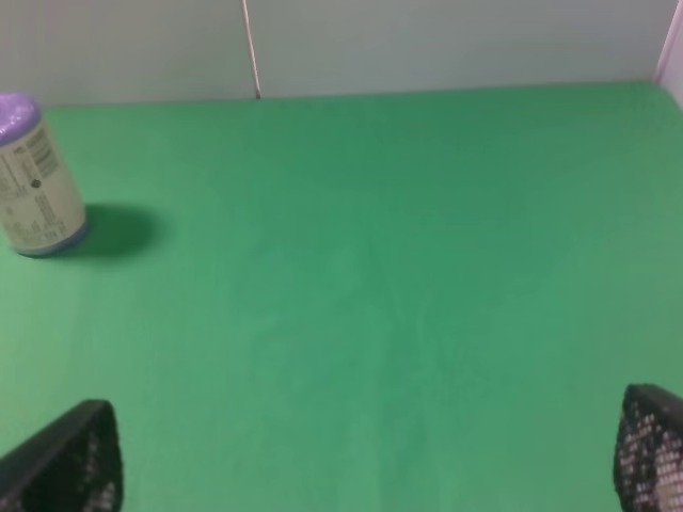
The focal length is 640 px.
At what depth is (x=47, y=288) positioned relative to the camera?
1.591 feet

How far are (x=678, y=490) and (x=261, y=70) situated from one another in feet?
1.987

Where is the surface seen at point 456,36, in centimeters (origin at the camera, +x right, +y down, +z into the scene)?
(11.5, -21.7, 62.8)

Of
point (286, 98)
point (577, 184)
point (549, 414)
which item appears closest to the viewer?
point (549, 414)

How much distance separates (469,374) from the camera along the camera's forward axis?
416mm

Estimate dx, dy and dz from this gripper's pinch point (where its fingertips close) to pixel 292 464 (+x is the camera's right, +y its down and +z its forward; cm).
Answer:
(-3.1, 8.8, 25.7)

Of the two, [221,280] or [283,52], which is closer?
[221,280]

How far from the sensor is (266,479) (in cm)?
37.1

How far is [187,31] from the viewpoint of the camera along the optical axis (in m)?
0.614

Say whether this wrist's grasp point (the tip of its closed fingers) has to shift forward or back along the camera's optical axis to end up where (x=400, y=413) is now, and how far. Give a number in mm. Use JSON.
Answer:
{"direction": "forward", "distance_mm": 278}

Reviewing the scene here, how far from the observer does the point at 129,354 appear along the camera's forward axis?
438mm

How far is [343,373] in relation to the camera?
42.0 cm

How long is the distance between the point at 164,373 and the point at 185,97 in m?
0.344

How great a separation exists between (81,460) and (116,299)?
0.392 meters

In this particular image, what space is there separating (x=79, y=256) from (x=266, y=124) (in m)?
0.226

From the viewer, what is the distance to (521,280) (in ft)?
1.557

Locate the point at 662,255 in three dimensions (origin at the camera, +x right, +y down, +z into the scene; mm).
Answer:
(244, -4, 488)

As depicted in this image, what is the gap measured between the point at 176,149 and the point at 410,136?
8.74 inches

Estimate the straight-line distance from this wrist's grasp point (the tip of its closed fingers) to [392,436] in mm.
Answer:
278

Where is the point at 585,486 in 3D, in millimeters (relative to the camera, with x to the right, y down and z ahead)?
(137, 126, 361)

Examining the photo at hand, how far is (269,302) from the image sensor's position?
46.8 centimetres

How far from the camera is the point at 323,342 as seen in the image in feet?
1.440

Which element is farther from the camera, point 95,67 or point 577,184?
point 95,67

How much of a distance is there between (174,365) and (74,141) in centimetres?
30.6

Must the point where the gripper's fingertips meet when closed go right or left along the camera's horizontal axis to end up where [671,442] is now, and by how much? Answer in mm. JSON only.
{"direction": "right", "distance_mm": 47}

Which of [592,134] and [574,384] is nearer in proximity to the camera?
[574,384]

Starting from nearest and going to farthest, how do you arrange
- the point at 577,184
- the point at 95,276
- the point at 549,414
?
the point at 549,414, the point at 95,276, the point at 577,184
